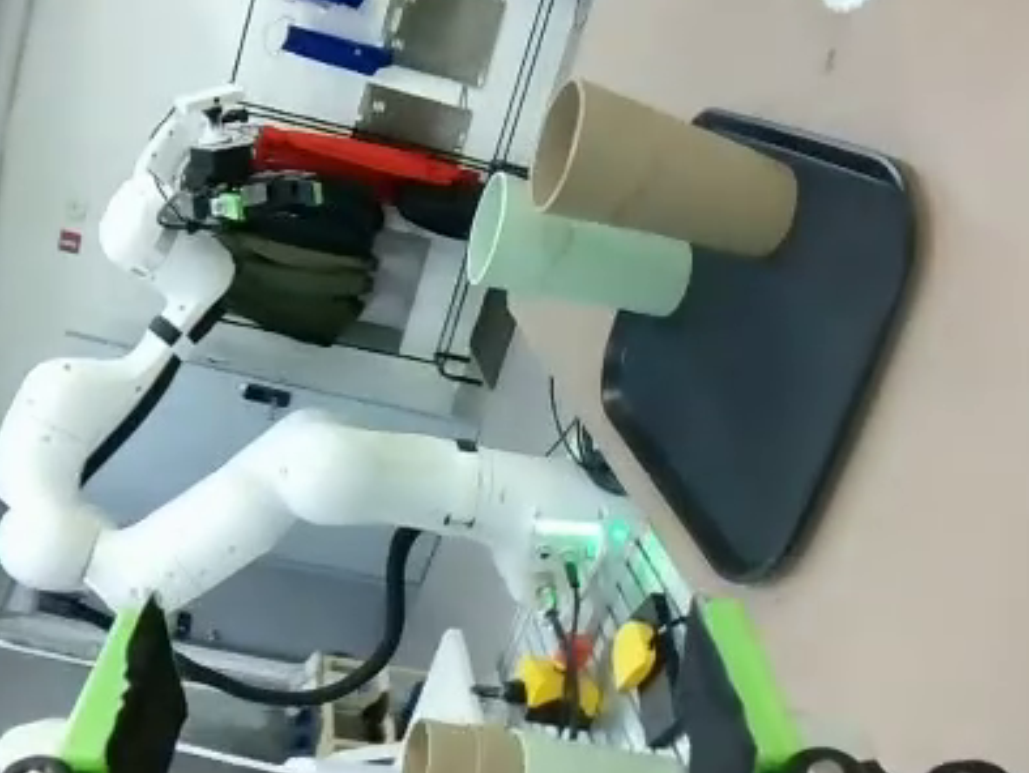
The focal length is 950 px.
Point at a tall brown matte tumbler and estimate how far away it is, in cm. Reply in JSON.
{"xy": [617, 163], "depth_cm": 53.0}
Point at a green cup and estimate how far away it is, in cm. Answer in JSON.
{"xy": [523, 249], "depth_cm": 66.0}
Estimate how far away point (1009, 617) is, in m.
0.33
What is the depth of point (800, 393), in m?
0.52
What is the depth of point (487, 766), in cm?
75.3
